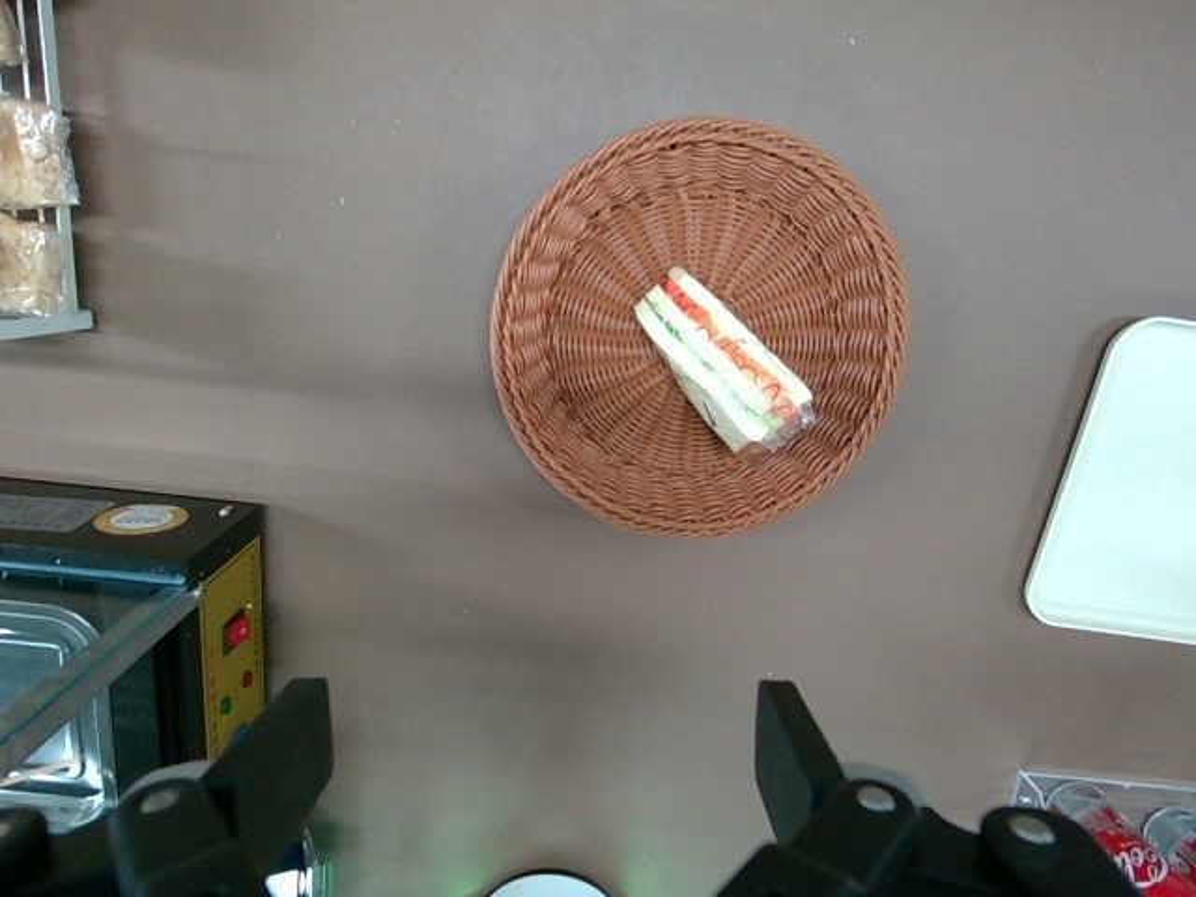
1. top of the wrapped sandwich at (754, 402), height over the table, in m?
roughly 0.131 m
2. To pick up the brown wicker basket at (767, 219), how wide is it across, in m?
roughly 0.290 m
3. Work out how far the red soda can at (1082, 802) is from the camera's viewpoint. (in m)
roughly 0.669 m
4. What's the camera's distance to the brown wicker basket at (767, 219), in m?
roughly 0.528 m
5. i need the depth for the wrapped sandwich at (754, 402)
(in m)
roughly 0.452 m
